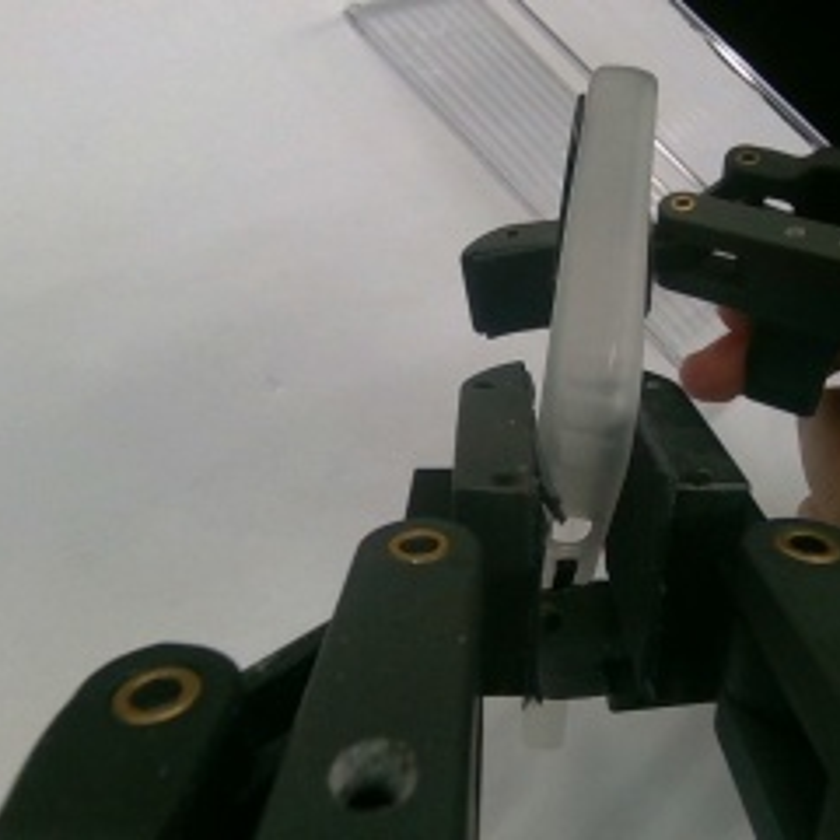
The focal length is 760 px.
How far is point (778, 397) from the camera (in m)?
0.175
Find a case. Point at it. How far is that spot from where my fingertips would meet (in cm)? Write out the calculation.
Where the fingertips would meet: at (554, 433), depth ≈ 11.2 cm
Case: at (600, 299), depth ≈ 8.1 cm
Ahead = object depth - fingertip depth = 8.1 - 11.2 = -3.1 cm
Right of the fingertips ≈ 0.2 cm
Down from the fingertips ≈ -1.5 cm
Straight-line distance = √(ahead² + right² + down²) = √((-3.1)² + 0.2² + (-1.5)²) = 3.4 cm
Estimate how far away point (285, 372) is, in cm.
27.0
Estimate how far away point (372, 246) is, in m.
0.312
